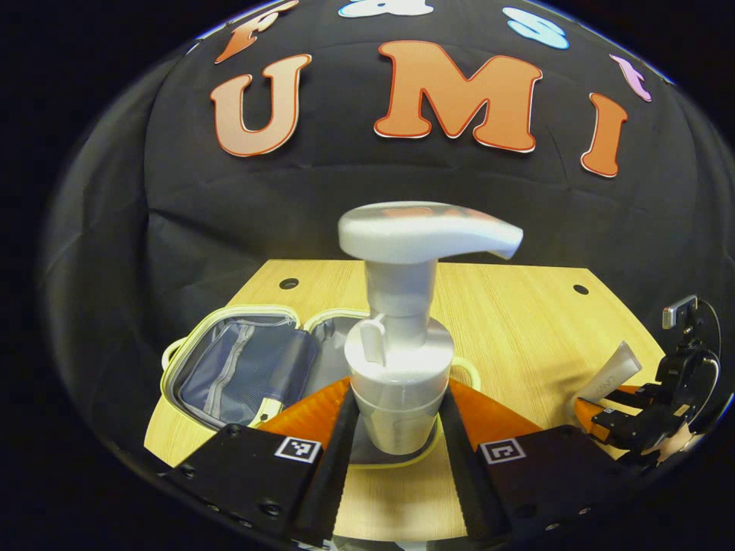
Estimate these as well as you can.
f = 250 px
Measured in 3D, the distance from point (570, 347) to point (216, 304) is 1050 mm.
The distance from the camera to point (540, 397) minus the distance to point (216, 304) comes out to -542 mm.
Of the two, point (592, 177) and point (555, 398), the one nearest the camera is point (555, 398).
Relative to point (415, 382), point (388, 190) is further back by 462 mm.
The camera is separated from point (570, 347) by 314 mm.
